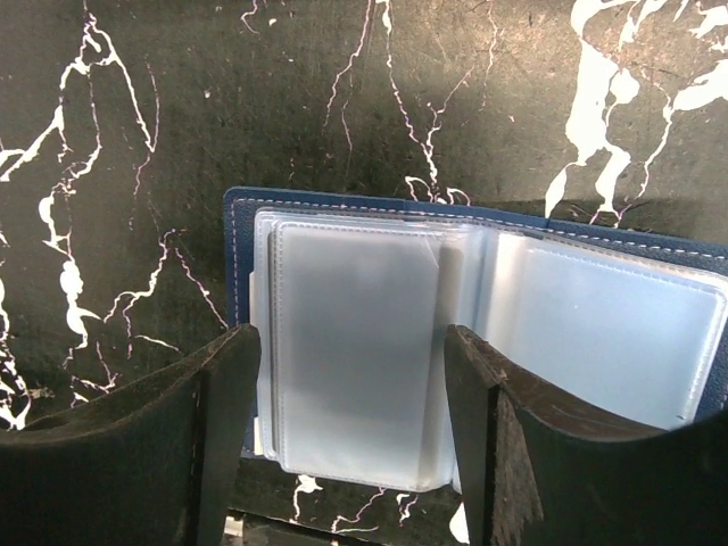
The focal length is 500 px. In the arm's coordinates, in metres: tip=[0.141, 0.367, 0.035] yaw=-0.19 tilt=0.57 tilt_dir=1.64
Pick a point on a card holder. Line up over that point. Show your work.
Card holder: pixel (605, 317)
Going straight down, the gripper lands at: (352, 326)
Gap right in the picture ≈ 0.070 m
Gap up in the picture ≈ 0.012 m
Picture right, in the arm's axes = (cos(yaw), sin(yaw)) = (cos(-0.19), sin(-0.19)) = (0.982, -0.189)
Picture up, in the arm's axes = (-sin(yaw), cos(yaw)) = (0.189, 0.982)
Move = gap right * picture right + gap up * picture up = 0.070 * (0.982, -0.189) + 0.012 * (0.189, 0.982) = (0.071, -0.001) m
Target = tip + move = (0.141, 0.367) + (0.071, -0.001) = (0.212, 0.366) m
Length of the move = sqrt(0.071^2 + (-0.001)^2) = 0.071 m
Lined up before the move (within 0.02 m)? 0.071 >= 0.02, so no
